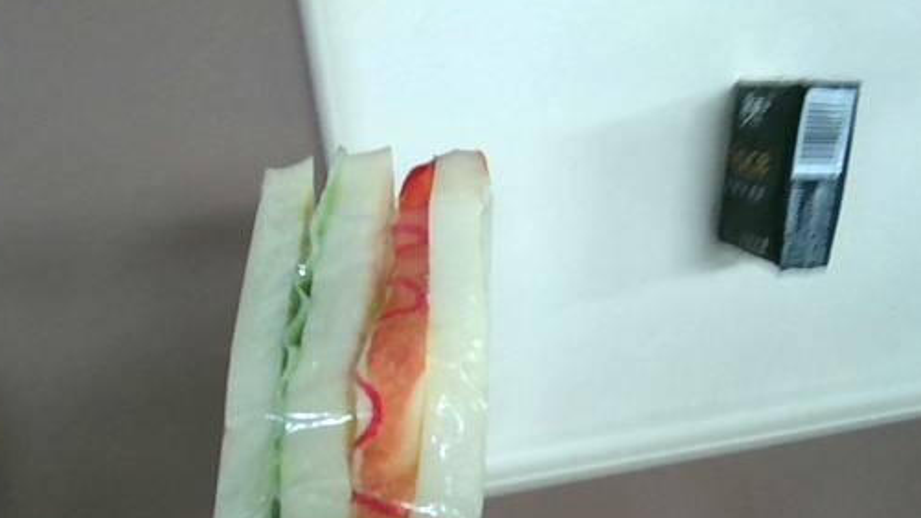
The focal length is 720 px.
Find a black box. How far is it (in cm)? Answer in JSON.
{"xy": [789, 171], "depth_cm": 28.3}
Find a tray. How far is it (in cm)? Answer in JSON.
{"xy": [592, 138], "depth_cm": 31.8}
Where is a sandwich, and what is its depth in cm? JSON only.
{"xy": [355, 450], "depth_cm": 10.3}
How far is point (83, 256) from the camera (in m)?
0.306
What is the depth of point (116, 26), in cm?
28.2
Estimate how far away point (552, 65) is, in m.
0.306
